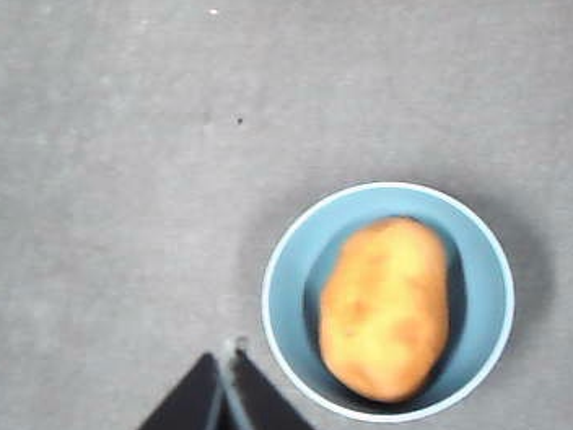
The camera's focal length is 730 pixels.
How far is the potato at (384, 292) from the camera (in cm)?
37.1
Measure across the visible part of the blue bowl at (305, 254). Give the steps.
True size ≈ 12.0 cm
Opposite edges: (262, 302), (513, 302)
Size in pixels = 513 − 262 = 251 px
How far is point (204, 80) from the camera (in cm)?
50.9
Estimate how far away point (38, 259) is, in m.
0.503
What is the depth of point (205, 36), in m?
0.522
